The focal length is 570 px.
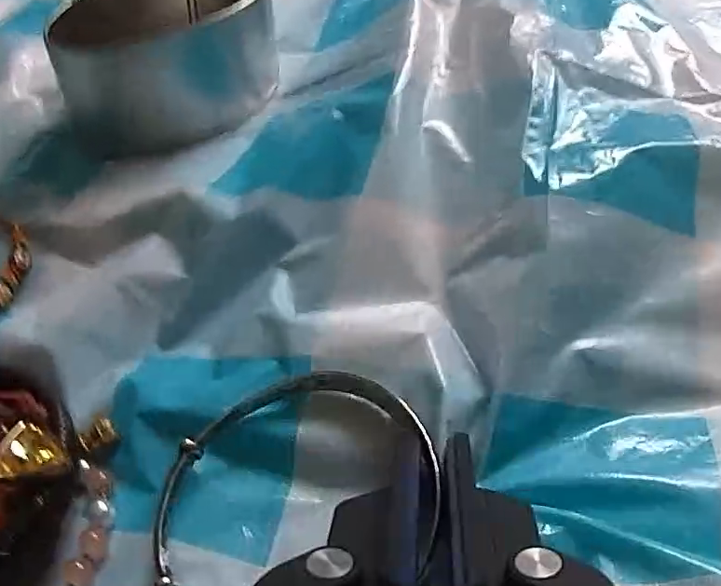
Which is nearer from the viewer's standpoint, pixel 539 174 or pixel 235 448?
pixel 235 448

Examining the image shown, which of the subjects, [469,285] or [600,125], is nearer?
[469,285]

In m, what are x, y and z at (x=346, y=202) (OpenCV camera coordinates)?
(-0.004, -0.027, 0.171)

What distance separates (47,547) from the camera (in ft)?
0.380

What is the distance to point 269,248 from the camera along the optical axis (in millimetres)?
169

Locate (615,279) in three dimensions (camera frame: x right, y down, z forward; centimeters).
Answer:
(6.6, -0.4, 14.0)

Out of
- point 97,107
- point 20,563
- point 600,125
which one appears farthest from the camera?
point 97,107

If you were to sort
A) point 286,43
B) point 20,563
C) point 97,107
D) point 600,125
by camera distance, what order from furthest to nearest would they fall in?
point 286,43 → point 97,107 → point 600,125 → point 20,563

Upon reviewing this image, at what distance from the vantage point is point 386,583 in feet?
0.245

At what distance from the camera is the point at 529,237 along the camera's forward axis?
5.96 inches

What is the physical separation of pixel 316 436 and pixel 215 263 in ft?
0.224

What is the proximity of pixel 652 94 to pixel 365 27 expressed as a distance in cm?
12.8

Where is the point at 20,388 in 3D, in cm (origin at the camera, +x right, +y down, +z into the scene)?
(-9.9, 2.6, 14.3)

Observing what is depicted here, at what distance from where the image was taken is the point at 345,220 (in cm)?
16.8

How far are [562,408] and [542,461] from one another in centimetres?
1.4

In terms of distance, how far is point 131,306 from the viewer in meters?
0.166

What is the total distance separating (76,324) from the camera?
0.533ft

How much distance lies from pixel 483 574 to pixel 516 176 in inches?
4.76

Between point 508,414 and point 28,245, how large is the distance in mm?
175

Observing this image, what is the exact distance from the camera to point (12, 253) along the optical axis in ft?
0.608

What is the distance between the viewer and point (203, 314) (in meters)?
0.165

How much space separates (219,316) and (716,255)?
14.7 centimetres

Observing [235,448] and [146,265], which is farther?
[146,265]
